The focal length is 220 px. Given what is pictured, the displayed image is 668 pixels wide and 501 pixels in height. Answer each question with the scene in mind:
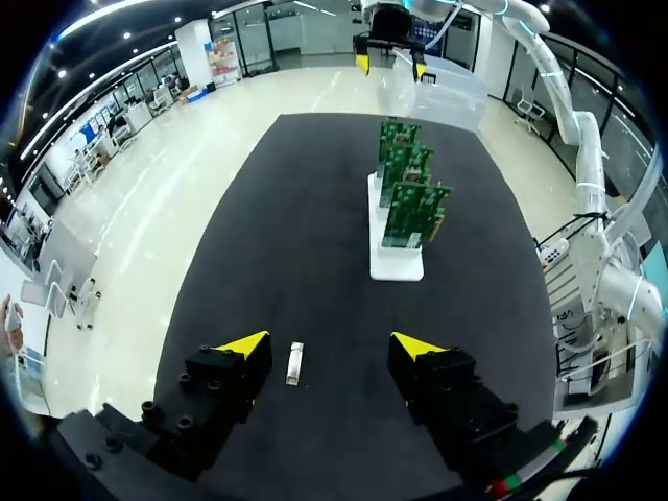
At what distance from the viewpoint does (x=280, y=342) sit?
27.0 centimetres

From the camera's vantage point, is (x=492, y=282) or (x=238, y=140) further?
(x=238, y=140)

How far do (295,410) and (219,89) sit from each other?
6.411m

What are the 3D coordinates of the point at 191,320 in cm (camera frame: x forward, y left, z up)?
(28.3, 23.0, -10.6)

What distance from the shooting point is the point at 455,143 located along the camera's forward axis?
1.740 feet

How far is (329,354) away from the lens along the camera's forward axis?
261mm

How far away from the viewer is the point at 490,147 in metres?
2.015

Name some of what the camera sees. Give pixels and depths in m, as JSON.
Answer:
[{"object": "white stand", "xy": [397, 261], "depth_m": 0.321}, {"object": "module", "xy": [295, 364], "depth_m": 0.254}]

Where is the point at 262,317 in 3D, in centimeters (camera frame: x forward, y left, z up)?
(28.9, 10.4, -9.0)

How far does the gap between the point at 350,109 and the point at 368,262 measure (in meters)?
2.757

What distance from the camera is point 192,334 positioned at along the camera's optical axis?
0.272m

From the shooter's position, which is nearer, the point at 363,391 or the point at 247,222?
the point at 363,391

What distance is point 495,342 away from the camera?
0.247 meters

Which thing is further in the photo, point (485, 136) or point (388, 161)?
point (485, 136)

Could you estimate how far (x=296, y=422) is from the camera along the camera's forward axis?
21.3 centimetres

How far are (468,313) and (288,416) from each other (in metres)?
0.288

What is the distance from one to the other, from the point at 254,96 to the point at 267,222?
3.953 m

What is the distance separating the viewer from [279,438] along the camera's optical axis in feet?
0.653
